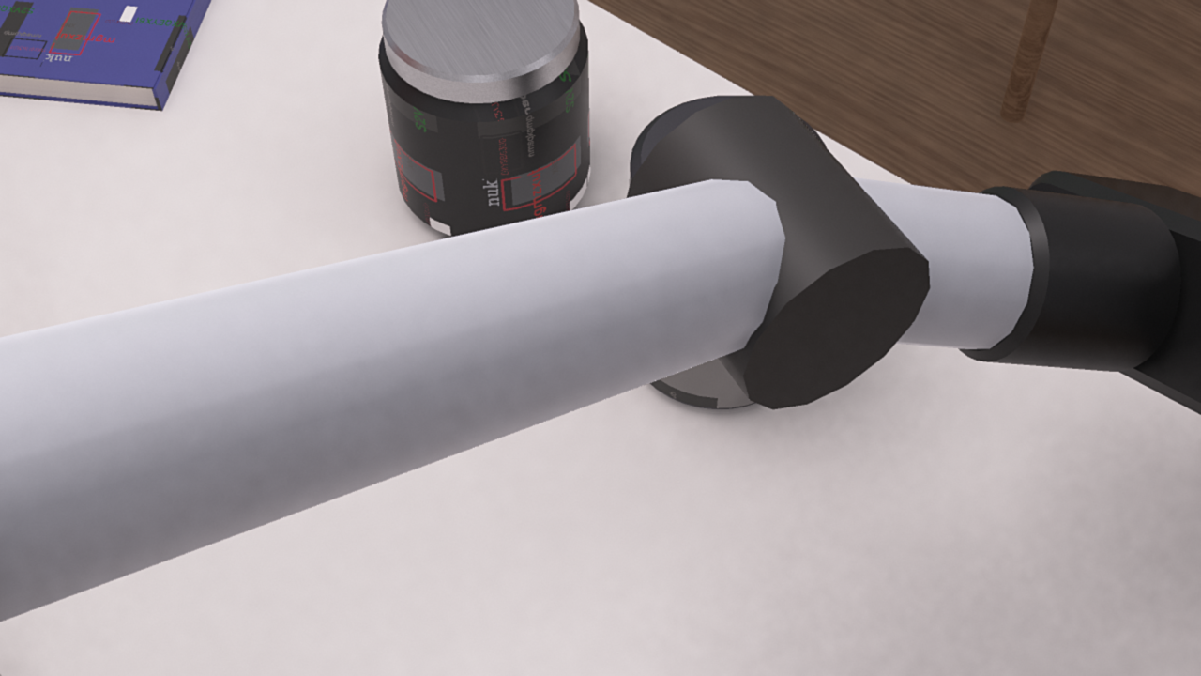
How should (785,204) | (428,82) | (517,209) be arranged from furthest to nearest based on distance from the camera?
(517,209)
(428,82)
(785,204)

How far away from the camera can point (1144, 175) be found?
5.639 feet

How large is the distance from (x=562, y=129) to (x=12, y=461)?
426mm

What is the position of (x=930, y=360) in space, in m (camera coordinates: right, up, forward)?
(0.137, -0.009, 0.637)

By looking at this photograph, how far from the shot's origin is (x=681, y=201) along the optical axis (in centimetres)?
37.2

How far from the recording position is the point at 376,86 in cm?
74.0

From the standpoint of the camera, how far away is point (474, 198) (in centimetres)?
64.9

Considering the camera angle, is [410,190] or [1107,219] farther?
[410,190]

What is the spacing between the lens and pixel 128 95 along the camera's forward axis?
28.66 inches

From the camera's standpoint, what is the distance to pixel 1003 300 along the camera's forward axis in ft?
1.388

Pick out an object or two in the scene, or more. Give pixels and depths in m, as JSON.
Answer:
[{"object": "jar", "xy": [486, 109], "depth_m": 0.613}]

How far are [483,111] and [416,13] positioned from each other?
0.051 m

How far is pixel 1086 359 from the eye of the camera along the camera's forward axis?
44.6 cm

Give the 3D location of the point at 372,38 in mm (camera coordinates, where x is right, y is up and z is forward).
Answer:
(-114, 149, 762)

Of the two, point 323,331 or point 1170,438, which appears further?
point 1170,438

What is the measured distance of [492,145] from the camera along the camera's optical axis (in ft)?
2.049

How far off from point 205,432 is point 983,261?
238 millimetres

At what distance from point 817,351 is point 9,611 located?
0.225m
